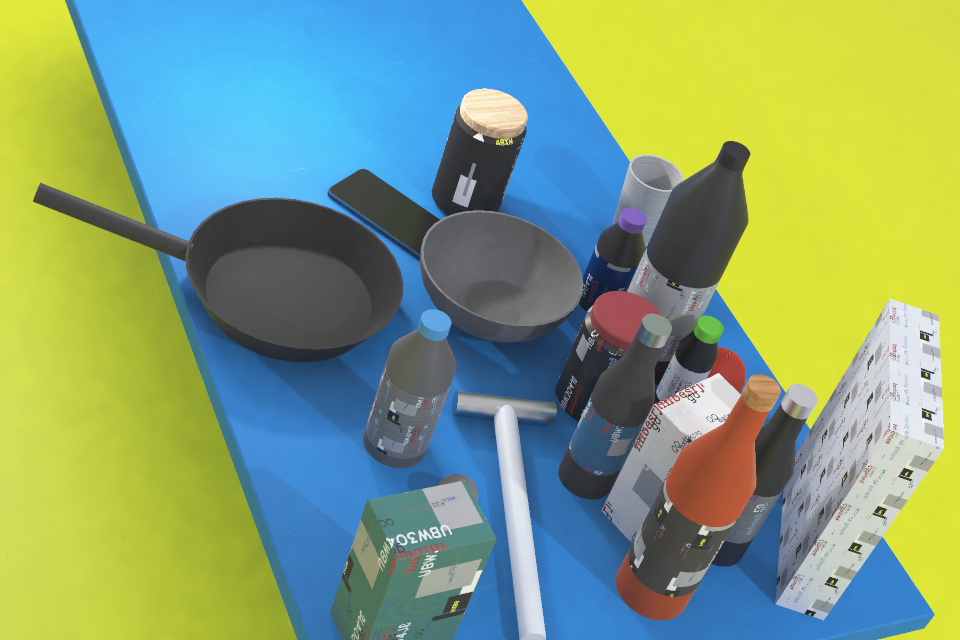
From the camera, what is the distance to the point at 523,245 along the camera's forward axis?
1817 mm

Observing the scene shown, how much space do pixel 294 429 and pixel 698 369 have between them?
1.455 feet

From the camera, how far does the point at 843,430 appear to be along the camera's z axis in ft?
5.052

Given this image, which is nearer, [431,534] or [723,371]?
[431,534]

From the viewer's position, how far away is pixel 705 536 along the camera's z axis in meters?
1.429

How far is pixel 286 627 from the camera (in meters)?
2.124

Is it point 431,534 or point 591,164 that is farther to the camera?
point 591,164

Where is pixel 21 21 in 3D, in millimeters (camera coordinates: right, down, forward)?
(-879, -572, 2947)

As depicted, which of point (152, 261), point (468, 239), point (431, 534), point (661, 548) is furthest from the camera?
point (152, 261)

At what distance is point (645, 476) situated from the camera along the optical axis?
1.534 m

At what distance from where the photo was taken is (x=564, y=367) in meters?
1.686

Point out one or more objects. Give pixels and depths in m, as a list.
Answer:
- phone (384, 209): 1.851 m

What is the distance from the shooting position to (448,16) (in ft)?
7.256

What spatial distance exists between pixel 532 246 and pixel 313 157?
304 mm

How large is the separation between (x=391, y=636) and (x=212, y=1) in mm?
1052

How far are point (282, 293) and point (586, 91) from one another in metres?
1.698

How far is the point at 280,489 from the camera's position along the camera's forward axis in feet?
4.967

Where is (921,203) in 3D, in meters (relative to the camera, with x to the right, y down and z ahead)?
(0.949, -0.250, 3.306)
